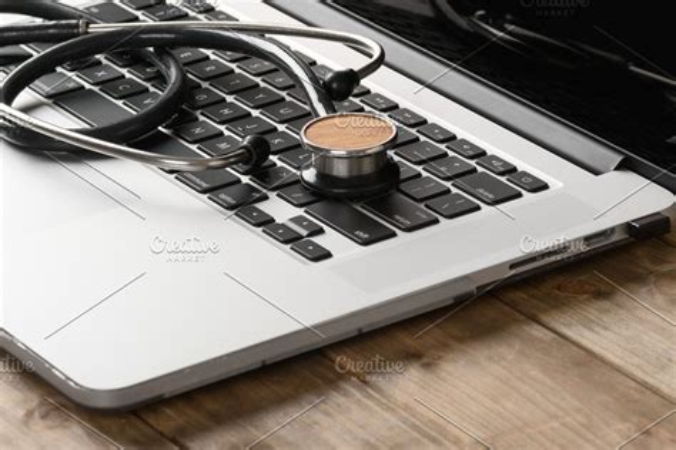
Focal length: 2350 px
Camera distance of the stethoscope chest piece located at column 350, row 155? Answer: Roughly 106.4 cm from the viewpoint.
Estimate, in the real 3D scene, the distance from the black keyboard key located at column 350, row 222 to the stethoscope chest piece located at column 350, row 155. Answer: I'd say 3.4 cm.
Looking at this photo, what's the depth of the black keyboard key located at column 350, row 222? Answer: 104.9 cm or so.
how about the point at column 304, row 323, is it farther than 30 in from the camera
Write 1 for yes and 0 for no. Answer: 1
